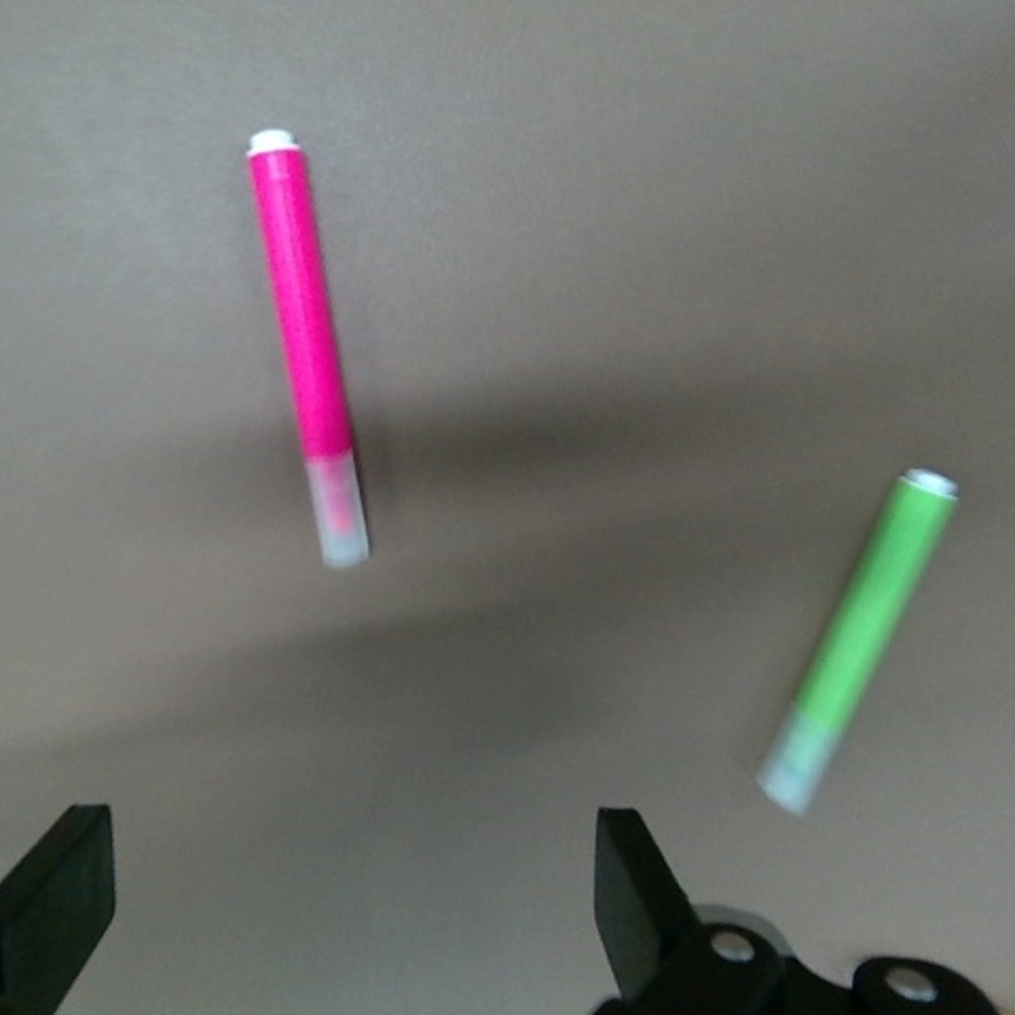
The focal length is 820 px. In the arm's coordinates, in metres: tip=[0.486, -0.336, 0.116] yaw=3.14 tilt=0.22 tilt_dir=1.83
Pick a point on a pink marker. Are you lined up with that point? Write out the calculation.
Pink marker: pixel (278, 159)
Spot straight below the gripper: (356, 601)
Offset right in the image ≈ -0.016 m
Offset up in the image ≈ 0.136 m
Image right, in the arm's axes = (cos(yaw), sin(yaw)) = (cos(3.14), sin(3.14)) = (-1.000, 0.002)
Image up, in the arm's axes = (-sin(yaw), cos(yaw)) = (-0.002, -1.000)
Move = offset right × image right + offset up × image up = -0.016 × (-1.000, 0.002) + 0.136 × (-0.002, -1.000) = (0.016, -0.136) m
Goal = tip + move = (0.486, -0.336) + (0.016, -0.136) = (0.502, -0.472) m
Length of the move = √(0.016² + (-0.136)²) = 0.137 m
Lined up (within 0.02 m)? 0.137 ≥ 0.02, so no
